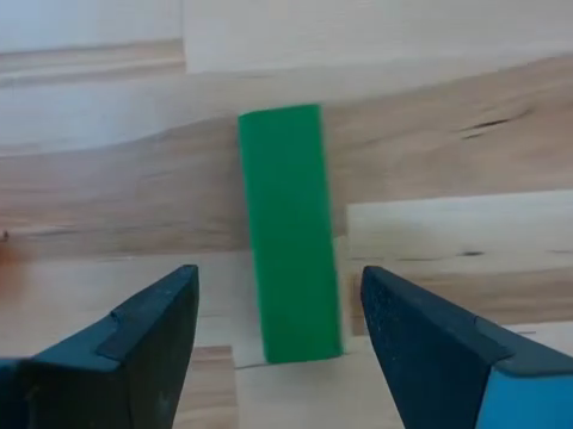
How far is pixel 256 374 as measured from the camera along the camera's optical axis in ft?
0.419

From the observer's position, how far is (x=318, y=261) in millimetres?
110

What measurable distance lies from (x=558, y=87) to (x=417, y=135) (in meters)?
0.047

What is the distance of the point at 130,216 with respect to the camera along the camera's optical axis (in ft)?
0.390

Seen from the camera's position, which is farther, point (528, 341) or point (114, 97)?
point (114, 97)

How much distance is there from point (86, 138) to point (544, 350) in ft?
0.409

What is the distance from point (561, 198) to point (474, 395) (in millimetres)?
94

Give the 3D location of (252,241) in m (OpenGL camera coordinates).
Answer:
(-0.010, -0.008, -0.111)

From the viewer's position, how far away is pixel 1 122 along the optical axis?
112 mm

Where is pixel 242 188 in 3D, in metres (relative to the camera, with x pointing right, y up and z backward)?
(-0.014, 0.008, -0.122)

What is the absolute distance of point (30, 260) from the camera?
117mm

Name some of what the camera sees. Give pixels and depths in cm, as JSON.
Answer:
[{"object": "green bar", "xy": [284, 232], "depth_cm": 11.0}]

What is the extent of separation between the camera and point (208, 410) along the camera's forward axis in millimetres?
127

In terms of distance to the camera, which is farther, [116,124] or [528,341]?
[116,124]

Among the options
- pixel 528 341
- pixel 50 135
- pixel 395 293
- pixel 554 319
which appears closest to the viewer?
pixel 528 341

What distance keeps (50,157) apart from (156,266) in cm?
4.8

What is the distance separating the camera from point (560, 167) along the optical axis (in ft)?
0.430

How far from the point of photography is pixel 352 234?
0.415 ft
